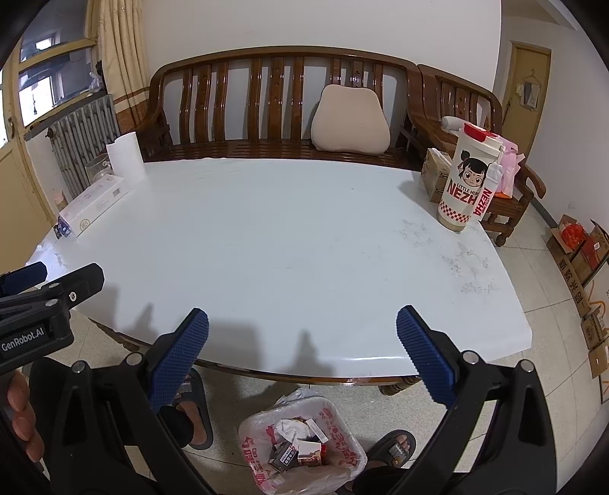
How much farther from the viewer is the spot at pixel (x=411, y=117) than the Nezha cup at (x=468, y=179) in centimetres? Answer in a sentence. The spot at pixel (x=411, y=117) sits 72.7 centimeters further back.
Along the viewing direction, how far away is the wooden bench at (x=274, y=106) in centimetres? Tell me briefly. Looks like 115.4 centimeters.
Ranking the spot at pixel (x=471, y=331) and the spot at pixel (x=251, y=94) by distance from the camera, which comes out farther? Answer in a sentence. The spot at pixel (x=251, y=94) sits farther back.
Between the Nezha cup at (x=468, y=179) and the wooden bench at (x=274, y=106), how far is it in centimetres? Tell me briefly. Roughly 116.9 centimeters in a straight line.
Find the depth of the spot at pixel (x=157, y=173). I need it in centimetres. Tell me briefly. Looks like 52.1 centimeters.
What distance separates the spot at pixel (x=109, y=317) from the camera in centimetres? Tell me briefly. Depth: 23.6 centimeters.
